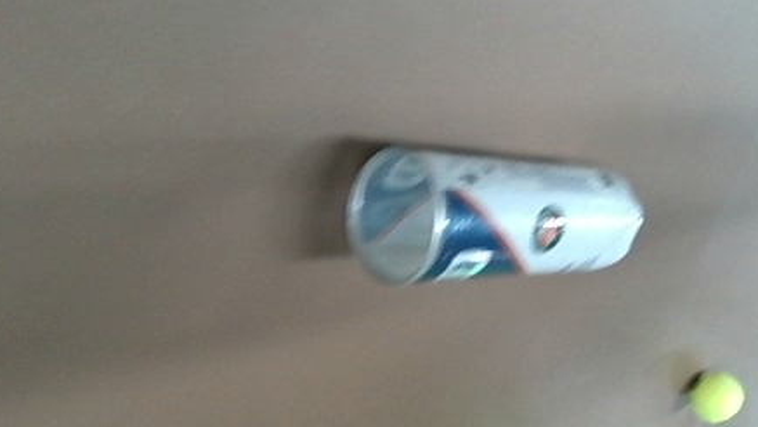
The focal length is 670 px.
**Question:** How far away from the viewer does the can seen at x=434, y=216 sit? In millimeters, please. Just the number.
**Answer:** 346

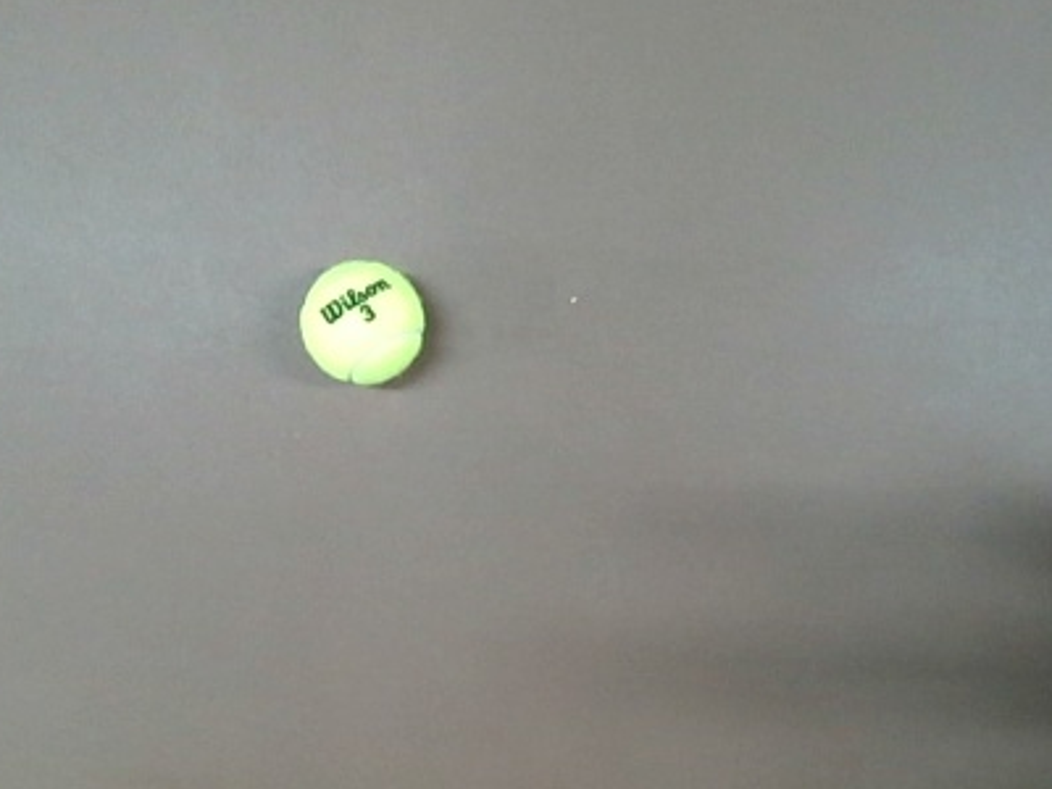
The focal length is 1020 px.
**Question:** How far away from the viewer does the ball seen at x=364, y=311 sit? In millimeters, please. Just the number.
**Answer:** 542

